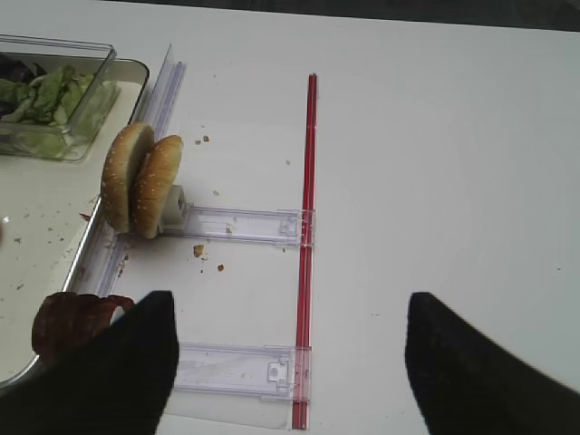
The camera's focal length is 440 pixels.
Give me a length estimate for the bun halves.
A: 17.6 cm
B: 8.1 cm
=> B
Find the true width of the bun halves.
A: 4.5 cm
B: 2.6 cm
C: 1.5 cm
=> B
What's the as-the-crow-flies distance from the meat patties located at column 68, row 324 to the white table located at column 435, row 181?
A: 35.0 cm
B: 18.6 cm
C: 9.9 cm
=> A
